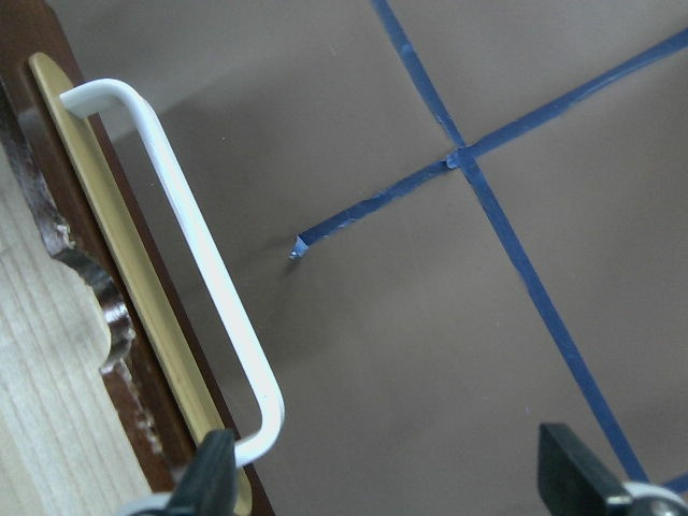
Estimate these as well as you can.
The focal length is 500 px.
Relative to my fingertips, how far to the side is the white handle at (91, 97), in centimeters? 11.4 cm left or so.
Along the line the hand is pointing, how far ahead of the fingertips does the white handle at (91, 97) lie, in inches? I'd say 2.1 in.
